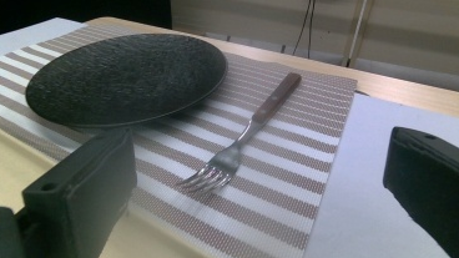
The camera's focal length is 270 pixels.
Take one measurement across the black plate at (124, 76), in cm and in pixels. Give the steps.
Physical size ≈ 19.8 cm
Edges: (27, 103), (224, 57)
Size in pixels = sqrt((224 - 27)^2 + (103 - 57)^2) = 202 px
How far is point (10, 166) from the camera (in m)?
0.210
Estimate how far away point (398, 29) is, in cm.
121.8
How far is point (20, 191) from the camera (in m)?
0.191
